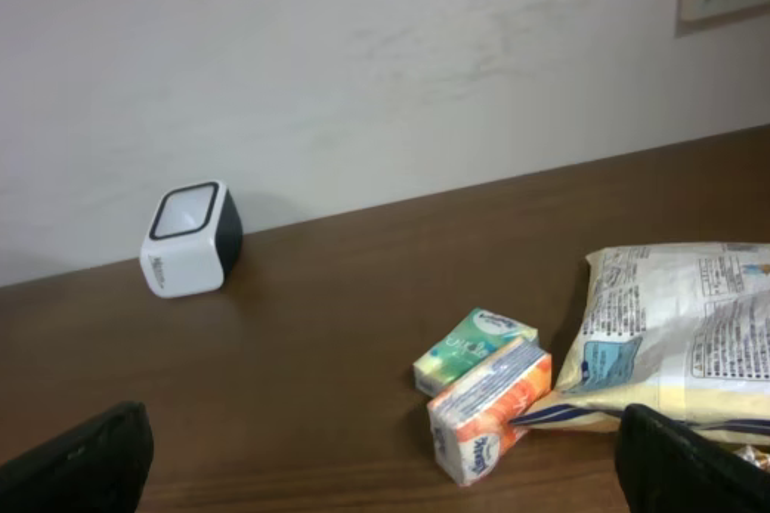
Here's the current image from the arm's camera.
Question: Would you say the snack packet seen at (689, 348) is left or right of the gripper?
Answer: Right.

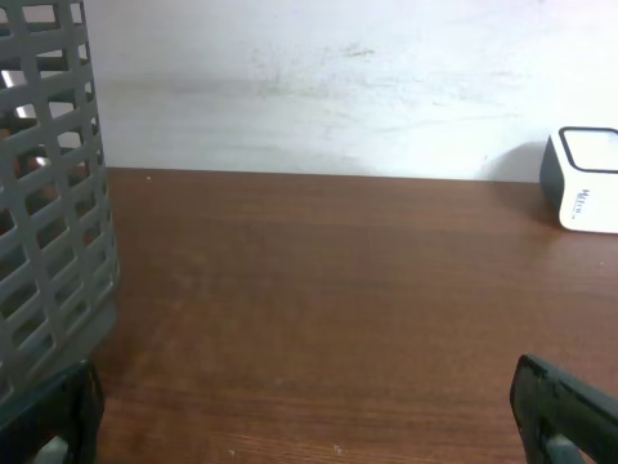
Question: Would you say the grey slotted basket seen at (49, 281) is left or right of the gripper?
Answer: Left.

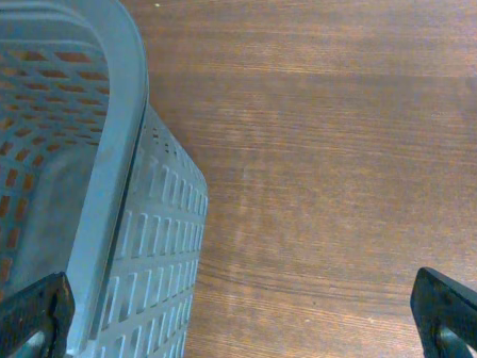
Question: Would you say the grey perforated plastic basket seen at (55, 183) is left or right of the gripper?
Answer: Left.

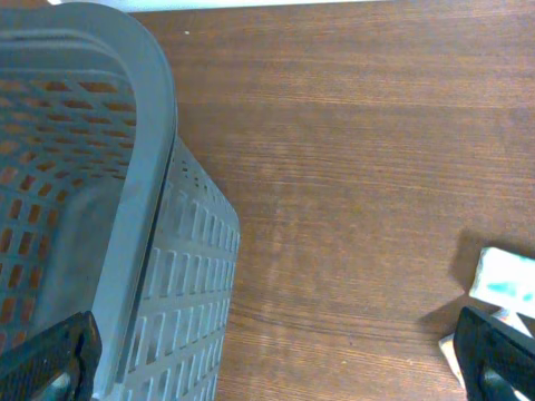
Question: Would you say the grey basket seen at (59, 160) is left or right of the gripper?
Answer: Left.

